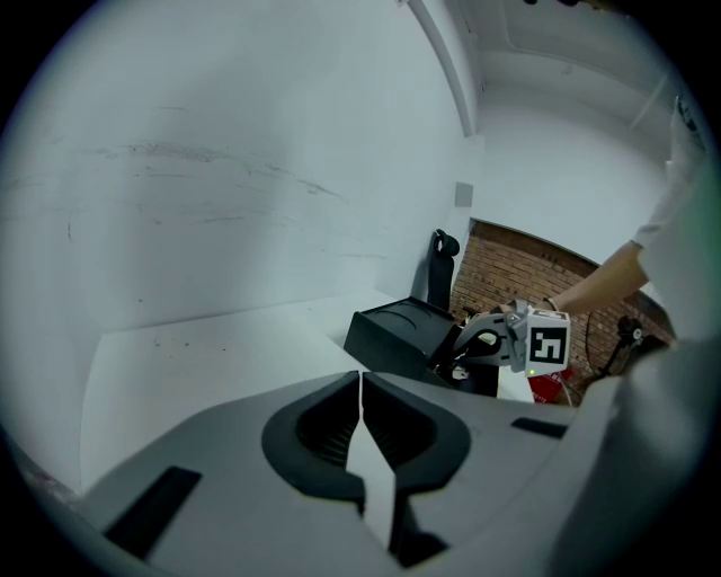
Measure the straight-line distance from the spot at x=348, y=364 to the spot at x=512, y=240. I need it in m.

About 1.861 meters

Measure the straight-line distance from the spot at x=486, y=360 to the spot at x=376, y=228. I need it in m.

About 0.518 meters

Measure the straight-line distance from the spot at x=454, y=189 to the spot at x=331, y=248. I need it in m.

About 1.397 meters

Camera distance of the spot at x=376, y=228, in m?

About 0.596 meters

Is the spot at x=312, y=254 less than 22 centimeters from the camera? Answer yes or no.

No

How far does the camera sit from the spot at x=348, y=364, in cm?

About 27.8 centimeters

